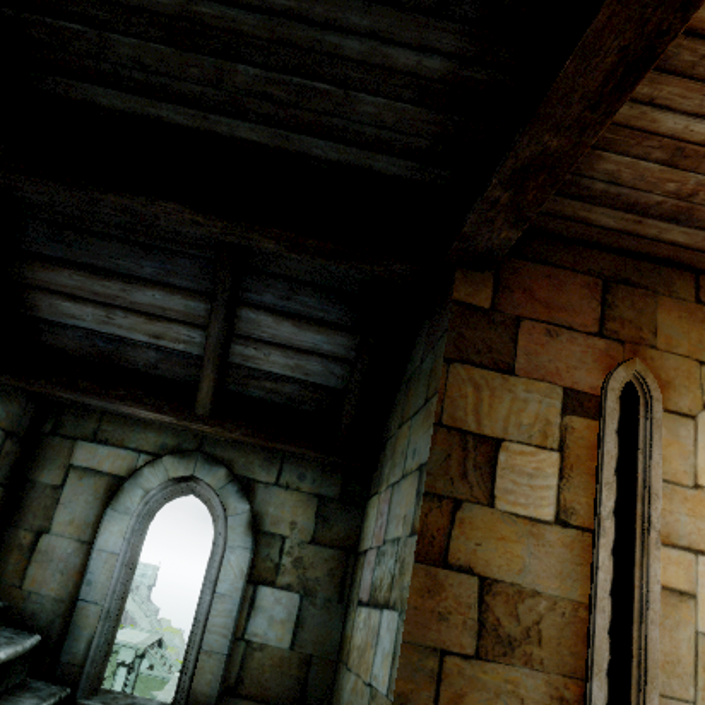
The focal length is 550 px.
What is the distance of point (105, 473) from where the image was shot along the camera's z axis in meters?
4.54

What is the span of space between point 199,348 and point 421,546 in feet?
8.22

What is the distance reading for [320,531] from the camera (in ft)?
15.4

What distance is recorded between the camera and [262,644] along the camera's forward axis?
13.9 feet

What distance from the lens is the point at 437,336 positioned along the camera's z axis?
3.90m

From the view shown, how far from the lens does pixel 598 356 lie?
3806 mm

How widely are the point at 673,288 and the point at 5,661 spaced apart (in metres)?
5.21

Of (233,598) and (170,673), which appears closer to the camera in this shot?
(233,598)

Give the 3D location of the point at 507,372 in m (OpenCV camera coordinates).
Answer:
(0.96, 0.15, 3.64)

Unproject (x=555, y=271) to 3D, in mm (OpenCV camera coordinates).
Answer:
(1346, -516, 4016)

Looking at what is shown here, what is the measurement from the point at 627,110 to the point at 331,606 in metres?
3.95

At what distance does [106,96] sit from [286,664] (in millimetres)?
4366

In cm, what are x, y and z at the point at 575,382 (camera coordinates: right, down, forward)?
(140, 22, 370)

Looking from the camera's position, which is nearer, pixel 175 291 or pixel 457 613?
pixel 457 613

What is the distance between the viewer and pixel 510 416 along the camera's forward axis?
11.5 feet

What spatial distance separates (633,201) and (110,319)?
383 centimetres

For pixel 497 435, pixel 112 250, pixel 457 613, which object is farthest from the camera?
pixel 112 250

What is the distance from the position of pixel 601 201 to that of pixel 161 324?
10.7 ft

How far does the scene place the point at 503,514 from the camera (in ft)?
10.7

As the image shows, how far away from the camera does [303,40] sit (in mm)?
3039

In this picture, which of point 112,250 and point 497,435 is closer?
point 497,435

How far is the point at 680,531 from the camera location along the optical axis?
3423mm

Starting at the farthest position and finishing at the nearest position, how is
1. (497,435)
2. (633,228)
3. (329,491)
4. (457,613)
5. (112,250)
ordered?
1. (329,491)
2. (112,250)
3. (633,228)
4. (497,435)
5. (457,613)
